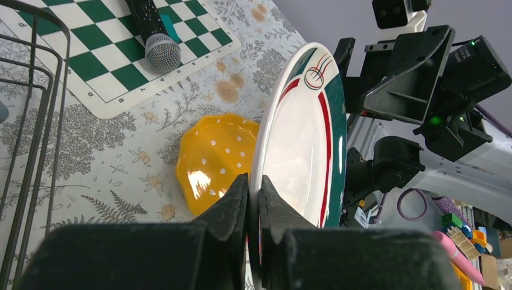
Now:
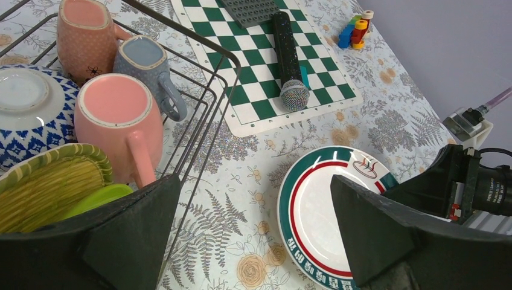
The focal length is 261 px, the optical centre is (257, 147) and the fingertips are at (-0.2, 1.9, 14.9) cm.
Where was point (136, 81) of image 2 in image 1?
out of view
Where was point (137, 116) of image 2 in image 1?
out of view
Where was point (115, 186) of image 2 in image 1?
out of view
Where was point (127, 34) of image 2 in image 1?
out of view
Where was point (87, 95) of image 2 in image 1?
out of view
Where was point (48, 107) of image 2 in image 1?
out of view
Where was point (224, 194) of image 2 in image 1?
[109, 192]
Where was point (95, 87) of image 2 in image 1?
out of view
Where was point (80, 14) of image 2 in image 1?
out of view
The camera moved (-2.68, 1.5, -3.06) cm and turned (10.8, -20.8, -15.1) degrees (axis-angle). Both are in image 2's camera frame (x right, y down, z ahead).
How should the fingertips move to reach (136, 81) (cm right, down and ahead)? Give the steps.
Same point in image 1: out of view, so can't triangulate
Depth by eye ≈ 23.4 cm
Right of the camera = (x - centre x) × depth / focal length = (136 - 257) × 23.4 / 261 = -10.8 cm
Down from the camera = (y - centre y) × depth / focal length = (81 - 147) × 23.4 / 261 = -5.9 cm
From the fingertips = (right, down, depth) - fingertips = (-10.8, -5.9, 23.4) - (-0.2, 1.9, 14.9) = (-10.6, -7.8, 8.5) cm
Between the fingers? no
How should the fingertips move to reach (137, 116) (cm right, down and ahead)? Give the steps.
Same point in image 1: out of view, so can't triangulate
Depth by eye ≈ 22.1 cm
Right of the camera = (x - centre x) × depth / focal length = (137 - 257) × 22.1 / 261 = -10.2 cm
Down from the camera = (y - centre y) × depth / focal length = (116 - 147) × 22.1 / 261 = -2.6 cm
From the fingertips = (right, down, depth) - fingertips = (-10.2, -2.6, 22.1) - (-0.2, 1.9, 14.9) = (-10.0, -4.5, 7.2) cm
Between the fingers? no
